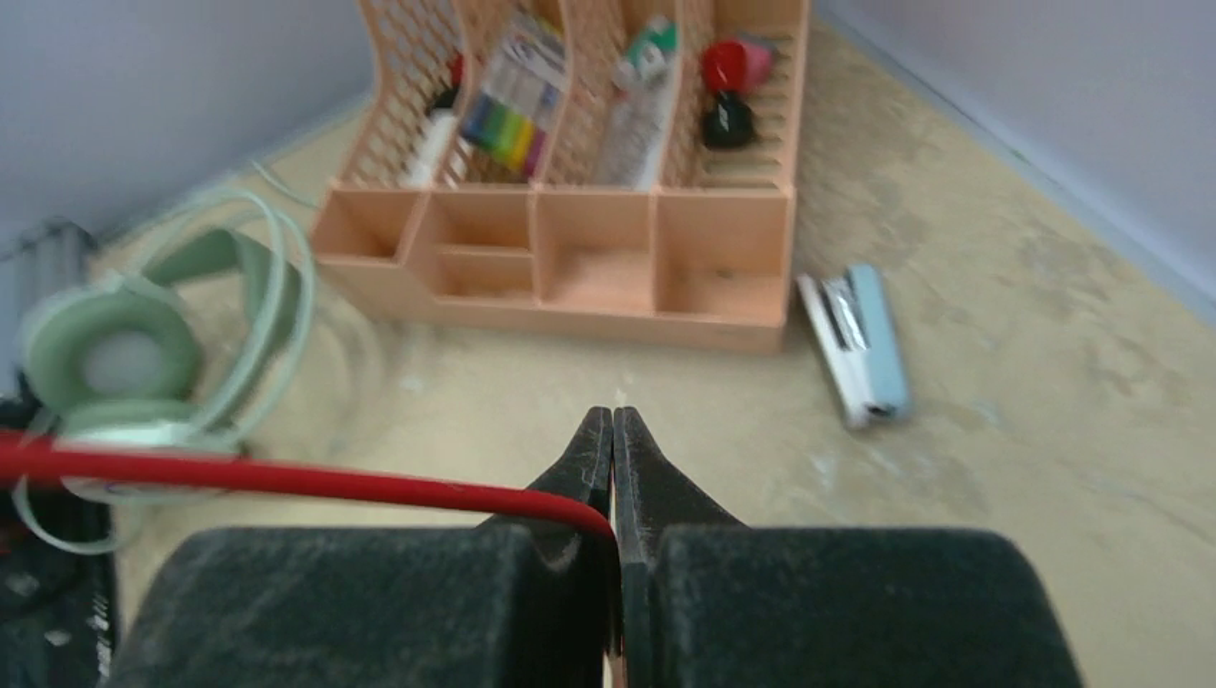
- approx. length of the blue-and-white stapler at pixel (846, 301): 9.5 cm
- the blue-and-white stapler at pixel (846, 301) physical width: 4.3 cm
